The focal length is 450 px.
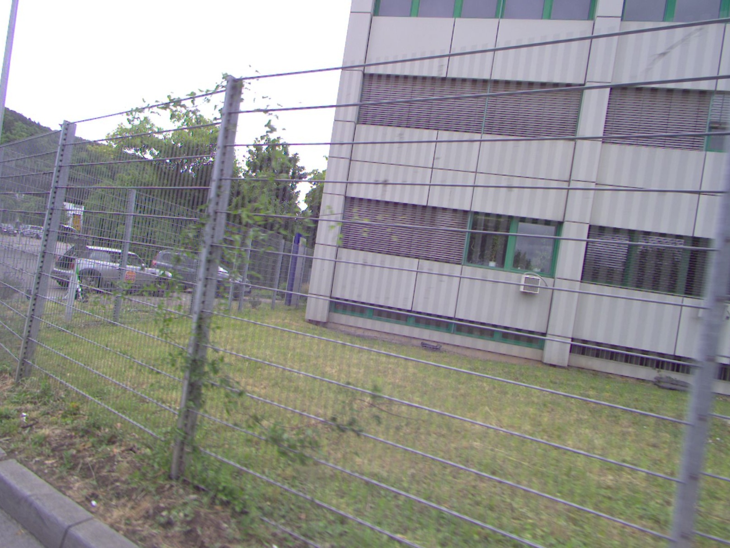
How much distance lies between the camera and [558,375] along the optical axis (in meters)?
11.1

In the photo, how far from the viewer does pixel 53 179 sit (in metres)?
4.16

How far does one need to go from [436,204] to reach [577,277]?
4670 millimetres

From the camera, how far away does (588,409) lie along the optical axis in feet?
22.4

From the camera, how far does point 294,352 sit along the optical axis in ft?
25.4

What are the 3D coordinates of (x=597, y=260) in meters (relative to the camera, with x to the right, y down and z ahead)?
(7.06, -0.39, 14.00)

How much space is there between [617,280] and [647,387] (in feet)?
10.3

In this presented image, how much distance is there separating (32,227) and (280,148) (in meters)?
3.63

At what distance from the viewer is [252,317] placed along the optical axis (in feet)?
41.3

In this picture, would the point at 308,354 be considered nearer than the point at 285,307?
Yes

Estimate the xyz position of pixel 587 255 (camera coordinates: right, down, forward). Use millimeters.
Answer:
(6720, -517, 13916)

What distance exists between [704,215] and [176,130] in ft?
48.2

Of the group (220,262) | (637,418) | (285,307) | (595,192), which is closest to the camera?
(595,192)

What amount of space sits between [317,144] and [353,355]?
651 cm

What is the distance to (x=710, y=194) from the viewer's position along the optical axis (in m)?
1.66

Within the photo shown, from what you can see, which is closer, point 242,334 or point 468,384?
point 468,384

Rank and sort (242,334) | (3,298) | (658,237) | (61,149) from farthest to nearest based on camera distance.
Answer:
(658,237) > (242,334) > (3,298) > (61,149)

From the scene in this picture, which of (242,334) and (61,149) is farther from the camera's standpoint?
(242,334)

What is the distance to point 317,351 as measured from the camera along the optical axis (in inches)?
325

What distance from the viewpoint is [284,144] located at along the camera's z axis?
264 cm

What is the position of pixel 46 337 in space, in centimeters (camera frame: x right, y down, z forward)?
(-446, 85, 611)

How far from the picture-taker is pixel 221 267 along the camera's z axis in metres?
2.70

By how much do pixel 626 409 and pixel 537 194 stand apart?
6.67 metres
